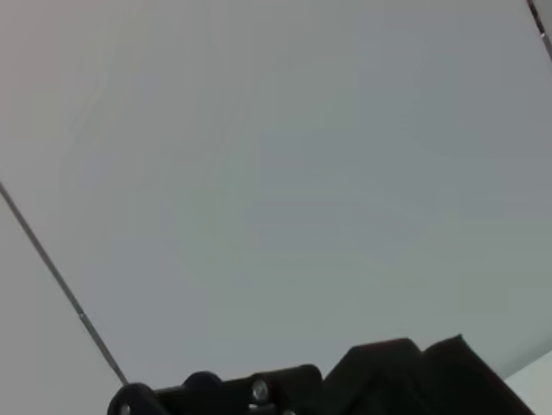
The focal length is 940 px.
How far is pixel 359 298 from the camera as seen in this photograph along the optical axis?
27.38 inches

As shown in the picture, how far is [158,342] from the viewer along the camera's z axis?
2.199 ft

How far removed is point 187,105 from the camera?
65.4 cm

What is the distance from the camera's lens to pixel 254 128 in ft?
2.180

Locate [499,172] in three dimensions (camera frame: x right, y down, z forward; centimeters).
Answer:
(16.9, -2.7, 70.4)

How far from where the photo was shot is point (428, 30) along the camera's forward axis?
0.680 m

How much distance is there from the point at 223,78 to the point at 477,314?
0.262 m

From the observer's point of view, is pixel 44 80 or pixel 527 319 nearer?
pixel 44 80

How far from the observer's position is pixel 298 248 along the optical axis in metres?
0.681

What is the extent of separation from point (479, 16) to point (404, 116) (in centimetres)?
9.0

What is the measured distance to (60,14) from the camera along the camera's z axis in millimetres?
631

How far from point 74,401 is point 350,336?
0.200m

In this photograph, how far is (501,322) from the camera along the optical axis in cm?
72.1

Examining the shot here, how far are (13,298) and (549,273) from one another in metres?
0.395

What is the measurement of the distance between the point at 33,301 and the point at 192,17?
0.217 m

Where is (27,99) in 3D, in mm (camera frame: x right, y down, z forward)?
(-158, -69, 634)

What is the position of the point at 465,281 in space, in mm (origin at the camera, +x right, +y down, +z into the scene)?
(145, 56, 710)

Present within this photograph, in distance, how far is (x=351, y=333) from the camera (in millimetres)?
697

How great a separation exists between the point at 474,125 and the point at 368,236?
0.375 ft

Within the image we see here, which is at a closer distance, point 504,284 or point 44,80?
point 44,80
